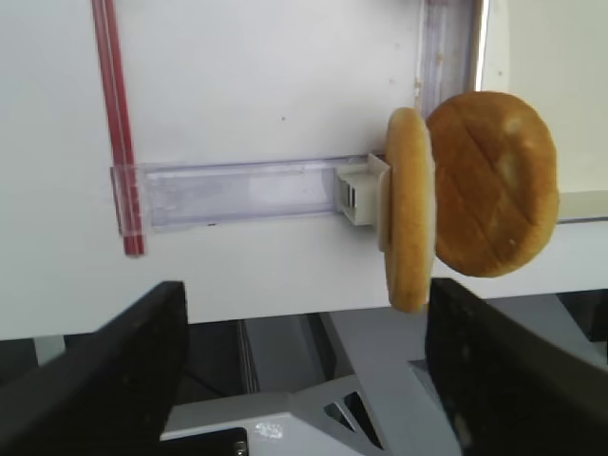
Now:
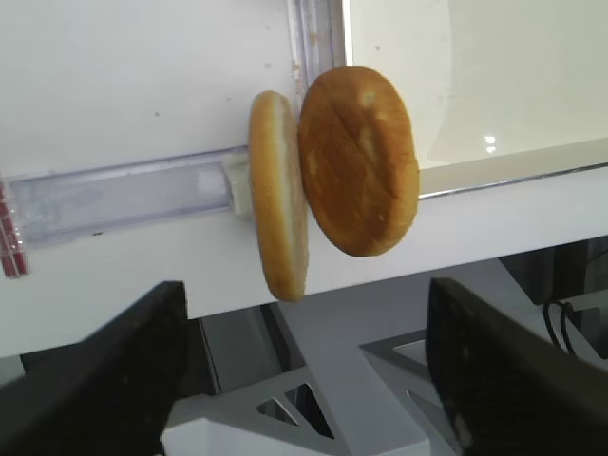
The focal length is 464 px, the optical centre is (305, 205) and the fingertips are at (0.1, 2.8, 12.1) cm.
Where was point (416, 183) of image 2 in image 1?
[555, 212]
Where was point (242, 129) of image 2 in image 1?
[358, 140]
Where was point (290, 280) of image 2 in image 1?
[420, 292]
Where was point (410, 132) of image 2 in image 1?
[555, 162]
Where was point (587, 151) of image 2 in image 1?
out of view
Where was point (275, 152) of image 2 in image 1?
[426, 169]
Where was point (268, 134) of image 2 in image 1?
[420, 151]
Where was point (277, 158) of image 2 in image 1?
[428, 174]
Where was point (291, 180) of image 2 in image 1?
[436, 197]
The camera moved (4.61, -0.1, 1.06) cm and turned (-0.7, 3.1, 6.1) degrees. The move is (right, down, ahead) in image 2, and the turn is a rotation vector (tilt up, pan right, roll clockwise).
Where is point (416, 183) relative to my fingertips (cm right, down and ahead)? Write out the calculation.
In image 1: (555, 212)
Lens distortion: small
Without the rotation = (555, 212) rotated by (0.7, -3.1, -6.1) degrees = (523, 182)
Disparity in x = 523 - 416 = 107 px
Pixels from centre = 523 - 305 = 218 px
Depth = (focal length * move right - pixels from centre * move ahead) / disparity = (464 * 4.61 - 218 * 1.06) / 107 = (2139.04 - 231.08) / 107 = 1907.96 / 107 = 17.8 cm
Right of the camera = (x - centre x) * depth / focal length = (416 - 305) * 17.8 / 464 = 4.3 cm
Down from the camera = (y - centre y) * depth / focal length = (183 - 205) * 17.8 / 464 = -0.8 cm
From the fingertips = (right, down, depth) - fingertips = (4.3, -0.8, 17.8) - (0.1, 2.8, 12.1) = (4.2, -3.6, 5.7) cm
Between the fingers? no
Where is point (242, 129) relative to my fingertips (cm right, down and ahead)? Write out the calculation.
In image 1: (358, 140)
Lens distortion: small
Without the rotation = (358, 140) rotated by (0.7, -3.1, -6.1) degrees = (325, 131)
Disparity in x = 325 - 242 = 83 px
Pixels from centre = 325 - 305 = 20 px
Depth = (focal length * move right - pixels from centre * move ahead) / disparity = (464 * 4.61 - 20 * 1.06) / 83 = (2139.04 - 21.2) / 83 = 2117.84 / 83 = 25.5 cm
Right of the camera = (x - centre x) * depth / focal length = (242 - 305) * 25.5 / 464 = -3.5 cm
Down from the camera = (y - centre y) * depth / focal length = (129 - 205) * 25.5 / 464 = -4.2 cm
From the fingertips = (right, down, depth) - fingertips = (-3.5, -4.2, 25.5) - (0.1, 2.8, 12.1) = (-3.6, -7.0, 13.4) cm
Between the fingers? no
